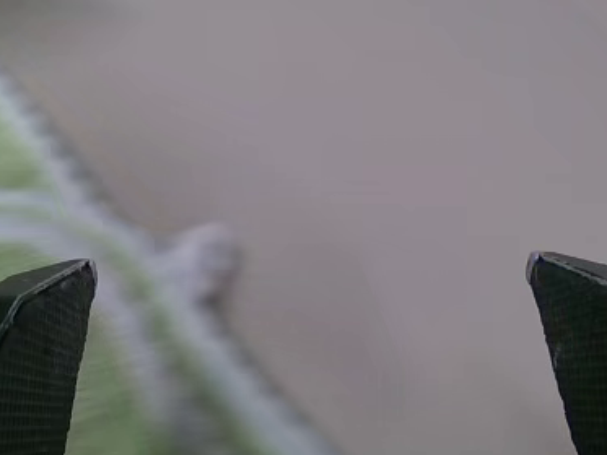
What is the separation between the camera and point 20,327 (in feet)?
0.23

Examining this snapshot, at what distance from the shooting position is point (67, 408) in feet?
0.29

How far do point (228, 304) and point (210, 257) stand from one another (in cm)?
1.6

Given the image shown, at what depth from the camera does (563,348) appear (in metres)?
0.10

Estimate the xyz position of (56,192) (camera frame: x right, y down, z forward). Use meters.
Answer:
(-0.067, -0.010, 0.169)

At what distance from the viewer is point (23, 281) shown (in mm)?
85

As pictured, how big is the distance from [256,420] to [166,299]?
3.6 centimetres

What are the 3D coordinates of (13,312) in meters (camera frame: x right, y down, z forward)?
(-0.033, 0.010, 0.072)

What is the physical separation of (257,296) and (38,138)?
83mm

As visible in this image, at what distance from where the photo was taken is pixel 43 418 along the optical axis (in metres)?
0.08

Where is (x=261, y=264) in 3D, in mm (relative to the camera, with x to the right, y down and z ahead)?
(-12, 10, 174)

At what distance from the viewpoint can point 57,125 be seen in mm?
195

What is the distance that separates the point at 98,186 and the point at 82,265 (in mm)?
86

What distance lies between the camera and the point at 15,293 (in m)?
0.08

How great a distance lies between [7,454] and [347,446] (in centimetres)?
8.9

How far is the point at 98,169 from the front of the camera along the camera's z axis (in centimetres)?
18.5

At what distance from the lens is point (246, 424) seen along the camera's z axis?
13.7cm

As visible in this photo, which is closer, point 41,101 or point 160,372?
point 160,372
